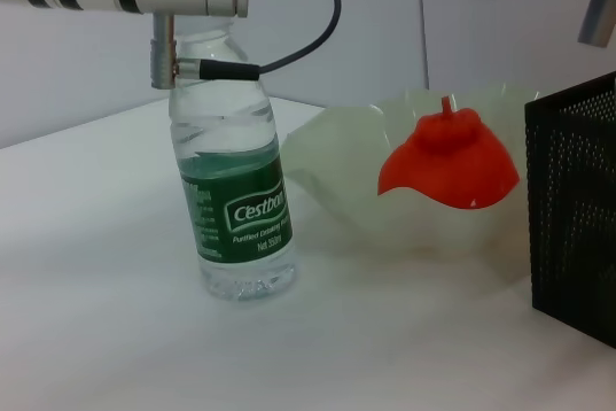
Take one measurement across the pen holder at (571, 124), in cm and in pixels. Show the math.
Actual size: about 11.6 cm
Opposite edges: (570, 88), (570, 325)
Size in the image = 325 - 88 = 237 px
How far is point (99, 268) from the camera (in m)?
0.502
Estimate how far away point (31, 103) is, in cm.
85.9
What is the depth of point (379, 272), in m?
0.429
